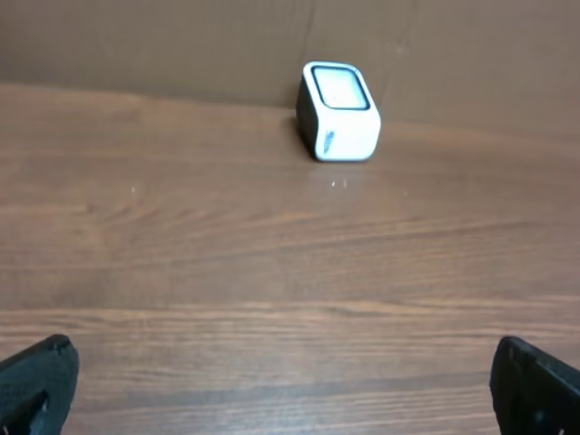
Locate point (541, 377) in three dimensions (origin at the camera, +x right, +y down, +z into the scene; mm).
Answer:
(51, 32, 80)

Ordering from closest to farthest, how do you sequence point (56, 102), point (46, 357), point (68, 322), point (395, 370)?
point (46, 357)
point (68, 322)
point (395, 370)
point (56, 102)

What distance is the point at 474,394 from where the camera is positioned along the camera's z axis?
1.024ft

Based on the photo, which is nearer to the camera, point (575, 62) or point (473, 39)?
point (473, 39)

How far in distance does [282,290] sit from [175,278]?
0.094m

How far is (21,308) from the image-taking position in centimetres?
28.7

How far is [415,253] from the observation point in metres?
0.425

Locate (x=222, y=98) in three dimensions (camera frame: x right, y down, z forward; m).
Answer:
(-0.105, -0.186, 0.612)

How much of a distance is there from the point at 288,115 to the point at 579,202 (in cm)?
45.0

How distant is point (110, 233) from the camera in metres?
0.360

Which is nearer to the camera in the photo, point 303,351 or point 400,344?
point 303,351

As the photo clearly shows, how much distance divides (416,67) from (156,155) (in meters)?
0.431

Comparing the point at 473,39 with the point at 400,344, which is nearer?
the point at 400,344

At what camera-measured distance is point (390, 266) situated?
403 mm

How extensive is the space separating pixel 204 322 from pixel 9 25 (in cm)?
49.2

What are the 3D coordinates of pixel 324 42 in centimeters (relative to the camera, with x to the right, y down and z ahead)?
(5.1, -25.9, 58.2)

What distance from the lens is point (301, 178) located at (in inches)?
19.21

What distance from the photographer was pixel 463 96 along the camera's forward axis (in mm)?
681

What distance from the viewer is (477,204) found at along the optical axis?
20.66 inches

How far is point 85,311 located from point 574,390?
31.0cm

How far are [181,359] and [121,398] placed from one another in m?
0.046

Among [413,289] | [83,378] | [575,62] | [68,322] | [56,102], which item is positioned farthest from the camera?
[575,62]

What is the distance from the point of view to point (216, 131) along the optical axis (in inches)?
21.03
